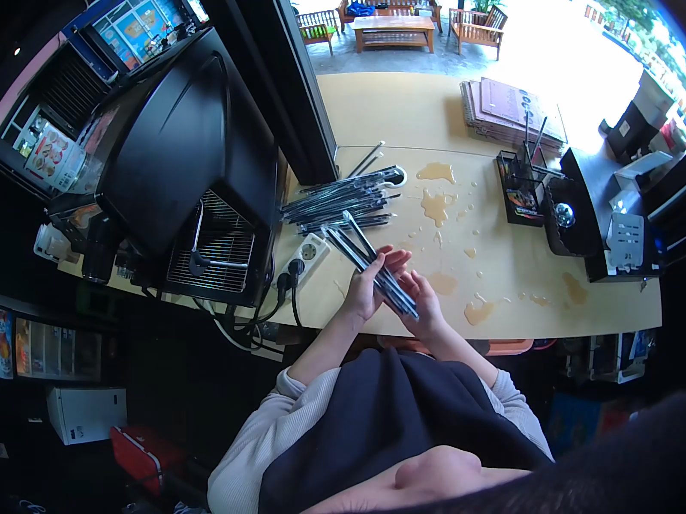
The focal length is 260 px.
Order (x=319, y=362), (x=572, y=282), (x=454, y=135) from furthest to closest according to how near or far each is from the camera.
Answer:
(x=454, y=135)
(x=572, y=282)
(x=319, y=362)

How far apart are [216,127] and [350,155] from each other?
0.420m

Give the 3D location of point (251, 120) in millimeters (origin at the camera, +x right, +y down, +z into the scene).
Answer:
(-163, -246, 405)

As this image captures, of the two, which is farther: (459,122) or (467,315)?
(459,122)

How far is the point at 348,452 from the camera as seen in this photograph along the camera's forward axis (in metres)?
0.173

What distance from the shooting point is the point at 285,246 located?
0.613 m

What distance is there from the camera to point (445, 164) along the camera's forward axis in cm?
62.7

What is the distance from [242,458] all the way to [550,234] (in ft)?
2.365

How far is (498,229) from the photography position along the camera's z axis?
1.816 ft

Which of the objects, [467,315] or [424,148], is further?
[424,148]

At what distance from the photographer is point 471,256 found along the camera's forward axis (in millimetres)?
545

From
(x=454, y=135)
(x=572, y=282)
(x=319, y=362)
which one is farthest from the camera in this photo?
(x=454, y=135)

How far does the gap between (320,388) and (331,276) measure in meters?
0.318

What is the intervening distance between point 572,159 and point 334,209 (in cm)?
70.4

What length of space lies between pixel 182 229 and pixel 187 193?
357 mm

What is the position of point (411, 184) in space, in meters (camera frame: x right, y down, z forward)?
(0.167, -0.179, 0.616)

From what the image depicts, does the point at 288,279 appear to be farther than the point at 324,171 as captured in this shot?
No

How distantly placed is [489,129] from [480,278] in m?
0.438

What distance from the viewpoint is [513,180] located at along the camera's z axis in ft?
1.873

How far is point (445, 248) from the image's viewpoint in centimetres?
56.0

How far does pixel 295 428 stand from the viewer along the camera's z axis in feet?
0.756

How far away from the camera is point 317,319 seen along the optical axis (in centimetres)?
55.4

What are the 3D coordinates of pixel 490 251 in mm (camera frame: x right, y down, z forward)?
(341, -15, 542)
